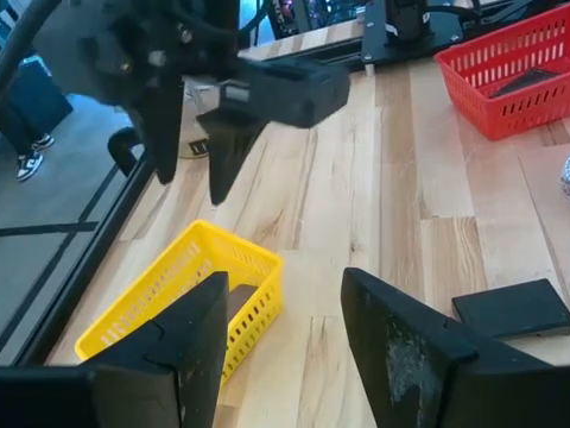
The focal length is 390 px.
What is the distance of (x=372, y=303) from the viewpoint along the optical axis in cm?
8.6

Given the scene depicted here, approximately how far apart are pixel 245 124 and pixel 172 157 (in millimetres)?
91

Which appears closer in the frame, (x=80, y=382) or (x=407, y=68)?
(x=80, y=382)

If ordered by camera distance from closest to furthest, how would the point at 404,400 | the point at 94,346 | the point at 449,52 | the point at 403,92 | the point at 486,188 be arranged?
the point at 404,400 < the point at 94,346 < the point at 486,188 < the point at 449,52 < the point at 403,92

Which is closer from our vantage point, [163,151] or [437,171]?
[163,151]

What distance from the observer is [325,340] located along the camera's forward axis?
30.2 centimetres

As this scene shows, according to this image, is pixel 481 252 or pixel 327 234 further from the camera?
pixel 327 234

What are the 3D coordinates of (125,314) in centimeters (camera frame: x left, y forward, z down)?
(13.9, 32.2, 8.7)

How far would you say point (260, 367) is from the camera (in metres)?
0.30

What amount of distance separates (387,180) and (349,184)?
38 mm

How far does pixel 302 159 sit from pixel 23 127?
3453 mm

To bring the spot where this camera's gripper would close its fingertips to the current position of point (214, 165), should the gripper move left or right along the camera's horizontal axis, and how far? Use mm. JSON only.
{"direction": "left", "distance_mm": 45}

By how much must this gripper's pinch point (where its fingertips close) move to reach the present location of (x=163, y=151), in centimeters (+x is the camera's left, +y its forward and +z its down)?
(8.5, 15.0, -6.3)

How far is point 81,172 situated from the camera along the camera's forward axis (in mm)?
2534

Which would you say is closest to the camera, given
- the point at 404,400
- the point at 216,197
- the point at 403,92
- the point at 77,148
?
the point at 404,400

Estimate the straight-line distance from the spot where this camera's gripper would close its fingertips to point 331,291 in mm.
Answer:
229

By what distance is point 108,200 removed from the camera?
217.7 centimetres

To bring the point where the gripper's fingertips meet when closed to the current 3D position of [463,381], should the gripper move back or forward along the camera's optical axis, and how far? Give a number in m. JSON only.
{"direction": "back", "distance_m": 0.053}

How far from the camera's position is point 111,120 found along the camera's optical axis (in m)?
3.00

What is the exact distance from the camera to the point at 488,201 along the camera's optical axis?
0.35 m

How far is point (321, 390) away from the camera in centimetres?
27.7

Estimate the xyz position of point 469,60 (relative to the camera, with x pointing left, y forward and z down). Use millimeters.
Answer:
(-199, 434, -167)

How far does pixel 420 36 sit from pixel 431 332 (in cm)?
55.0

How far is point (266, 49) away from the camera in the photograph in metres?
0.73

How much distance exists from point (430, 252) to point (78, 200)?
2415 mm

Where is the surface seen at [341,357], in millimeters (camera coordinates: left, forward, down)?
(-41, 289, 107)

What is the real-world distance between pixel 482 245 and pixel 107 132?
302.1cm
